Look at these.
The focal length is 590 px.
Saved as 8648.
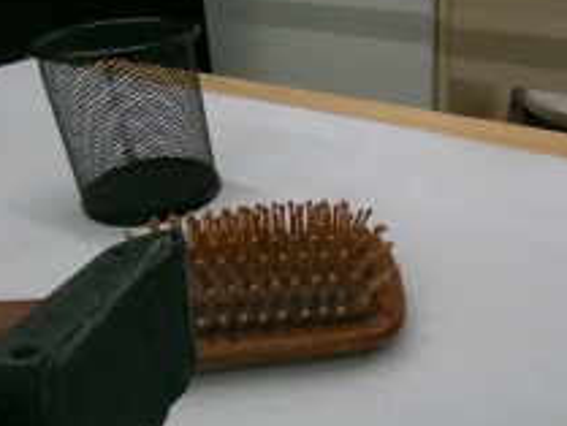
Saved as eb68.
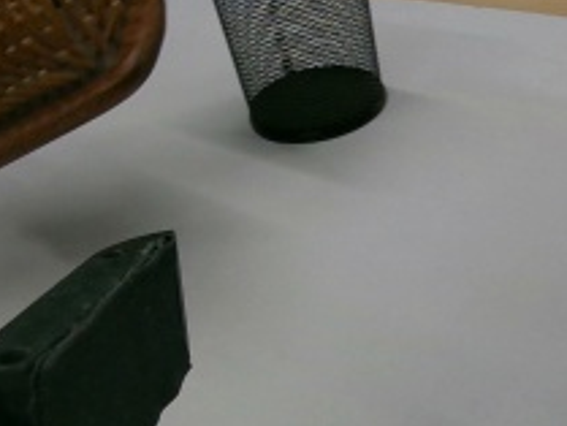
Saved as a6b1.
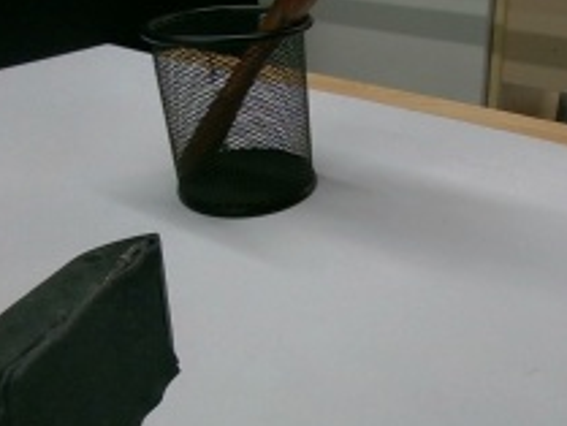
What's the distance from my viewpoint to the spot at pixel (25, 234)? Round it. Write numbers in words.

Thirty-four centimetres.

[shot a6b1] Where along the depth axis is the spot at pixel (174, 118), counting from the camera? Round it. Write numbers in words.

Thirty-three centimetres.

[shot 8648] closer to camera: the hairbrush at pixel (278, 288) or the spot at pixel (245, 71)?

The hairbrush at pixel (278, 288).

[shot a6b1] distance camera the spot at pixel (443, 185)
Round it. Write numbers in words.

Thirty-five centimetres.

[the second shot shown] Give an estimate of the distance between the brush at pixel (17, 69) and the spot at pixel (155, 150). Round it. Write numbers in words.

Twelve centimetres.

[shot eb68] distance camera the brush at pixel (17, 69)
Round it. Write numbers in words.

Twenty-four centimetres.

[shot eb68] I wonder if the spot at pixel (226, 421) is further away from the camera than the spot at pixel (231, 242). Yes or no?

No.

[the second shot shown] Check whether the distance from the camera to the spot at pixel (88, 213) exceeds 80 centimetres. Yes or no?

No.

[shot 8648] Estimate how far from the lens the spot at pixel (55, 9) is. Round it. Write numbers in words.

One hundred sixty-two centimetres.

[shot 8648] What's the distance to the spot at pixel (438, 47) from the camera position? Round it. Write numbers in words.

One hundred forty-six centimetres.

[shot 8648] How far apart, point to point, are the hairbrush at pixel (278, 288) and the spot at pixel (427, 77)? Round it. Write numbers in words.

One hundred thirty-eight centimetres.

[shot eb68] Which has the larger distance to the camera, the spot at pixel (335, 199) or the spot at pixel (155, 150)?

The spot at pixel (155, 150).

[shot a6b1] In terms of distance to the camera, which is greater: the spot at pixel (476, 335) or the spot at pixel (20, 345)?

The spot at pixel (476, 335).

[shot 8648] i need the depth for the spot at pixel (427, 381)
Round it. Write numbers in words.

Twenty-two centimetres.

